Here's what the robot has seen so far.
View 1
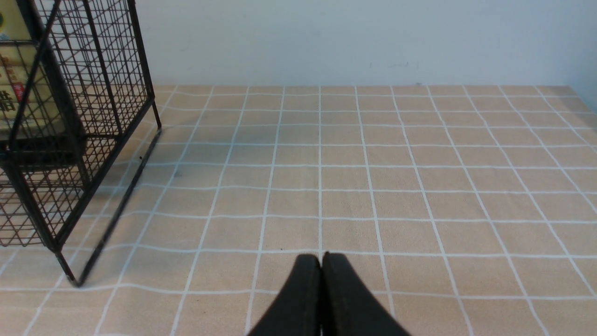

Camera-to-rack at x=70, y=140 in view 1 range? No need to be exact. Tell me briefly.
Its depth is about 34 centimeters.

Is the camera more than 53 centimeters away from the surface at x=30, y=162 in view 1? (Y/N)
N

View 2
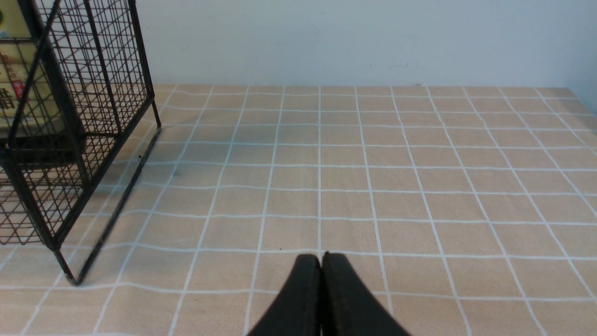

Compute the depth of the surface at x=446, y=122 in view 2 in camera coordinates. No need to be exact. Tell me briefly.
About 53 centimeters.

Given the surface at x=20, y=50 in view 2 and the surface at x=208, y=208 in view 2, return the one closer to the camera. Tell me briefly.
The surface at x=20, y=50 in view 2 sits closer.

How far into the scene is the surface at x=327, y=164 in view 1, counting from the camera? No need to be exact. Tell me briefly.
46 centimeters, roughly.

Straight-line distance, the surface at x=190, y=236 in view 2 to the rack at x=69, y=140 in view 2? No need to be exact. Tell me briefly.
roughly 12 centimeters

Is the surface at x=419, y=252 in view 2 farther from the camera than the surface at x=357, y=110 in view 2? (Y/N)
N

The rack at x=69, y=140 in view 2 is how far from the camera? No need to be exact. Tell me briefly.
Estimated at 33 centimeters.

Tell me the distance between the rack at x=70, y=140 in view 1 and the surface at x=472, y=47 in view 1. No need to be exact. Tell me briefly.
Approximately 49 centimeters.

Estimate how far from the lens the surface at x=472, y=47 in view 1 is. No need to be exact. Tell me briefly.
Close to 57 centimeters.

